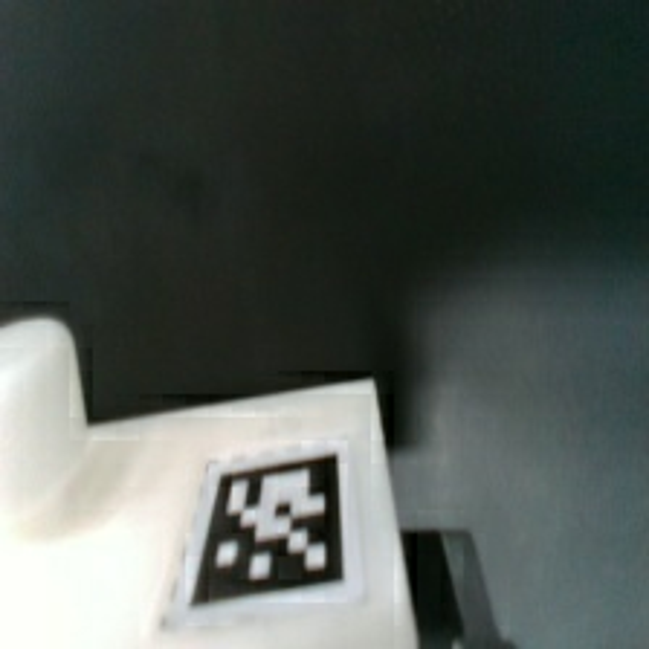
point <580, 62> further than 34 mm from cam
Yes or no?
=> Yes
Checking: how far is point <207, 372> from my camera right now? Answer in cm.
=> 9.3 cm
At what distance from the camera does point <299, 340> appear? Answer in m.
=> 0.092 m
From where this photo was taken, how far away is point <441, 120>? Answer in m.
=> 0.084 m
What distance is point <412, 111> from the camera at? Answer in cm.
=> 8.4 cm
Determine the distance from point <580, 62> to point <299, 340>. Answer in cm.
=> 5.9 cm
